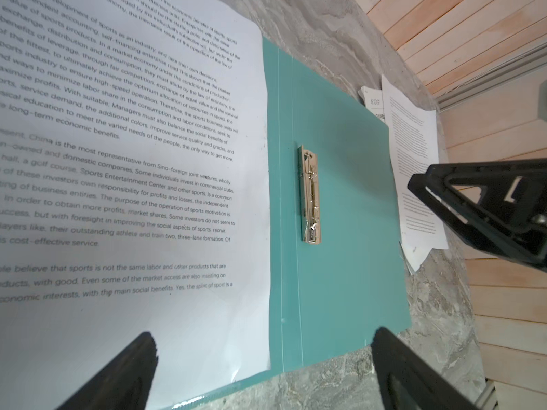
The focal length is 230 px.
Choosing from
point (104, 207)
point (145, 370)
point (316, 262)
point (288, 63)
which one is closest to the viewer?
point (145, 370)

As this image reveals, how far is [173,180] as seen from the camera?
160 millimetres

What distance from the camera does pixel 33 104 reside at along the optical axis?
11.9 cm

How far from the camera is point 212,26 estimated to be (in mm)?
205

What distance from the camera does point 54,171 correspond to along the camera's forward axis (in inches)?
4.69

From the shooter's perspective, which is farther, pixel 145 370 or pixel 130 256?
pixel 130 256

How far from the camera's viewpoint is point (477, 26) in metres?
0.541

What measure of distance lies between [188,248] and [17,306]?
85 mm

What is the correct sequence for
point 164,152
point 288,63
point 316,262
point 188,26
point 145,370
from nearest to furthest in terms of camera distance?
point 145,370, point 164,152, point 188,26, point 316,262, point 288,63

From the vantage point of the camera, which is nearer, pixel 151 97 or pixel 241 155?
pixel 151 97

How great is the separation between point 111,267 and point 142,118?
3.65 inches

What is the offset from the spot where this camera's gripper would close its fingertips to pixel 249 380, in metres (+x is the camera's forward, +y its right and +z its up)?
(0.077, -0.013, -0.071)

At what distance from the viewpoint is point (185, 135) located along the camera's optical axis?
172 mm

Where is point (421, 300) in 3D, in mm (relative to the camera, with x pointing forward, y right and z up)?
(395, 249, -150)

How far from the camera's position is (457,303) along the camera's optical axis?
1.682 ft

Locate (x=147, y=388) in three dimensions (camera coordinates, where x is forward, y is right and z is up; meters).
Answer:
(0.083, -0.048, -0.065)

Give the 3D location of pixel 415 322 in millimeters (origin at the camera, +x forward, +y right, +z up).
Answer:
(367, 223, -173)

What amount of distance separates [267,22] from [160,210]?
0.232 m

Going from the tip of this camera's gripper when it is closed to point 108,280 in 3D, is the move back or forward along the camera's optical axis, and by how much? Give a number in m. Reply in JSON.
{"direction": "forward", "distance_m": 0.033}

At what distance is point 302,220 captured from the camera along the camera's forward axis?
23.4 centimetres

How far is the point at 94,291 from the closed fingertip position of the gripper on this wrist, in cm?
9.8

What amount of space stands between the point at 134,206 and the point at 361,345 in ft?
0.886

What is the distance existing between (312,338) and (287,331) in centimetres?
3.4

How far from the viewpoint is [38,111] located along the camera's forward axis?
0.119 m

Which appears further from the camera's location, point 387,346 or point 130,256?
point 130,256

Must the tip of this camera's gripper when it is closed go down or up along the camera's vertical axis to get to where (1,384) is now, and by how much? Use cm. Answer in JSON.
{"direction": "down", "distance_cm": 2.2}

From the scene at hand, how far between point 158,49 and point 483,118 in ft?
2.810
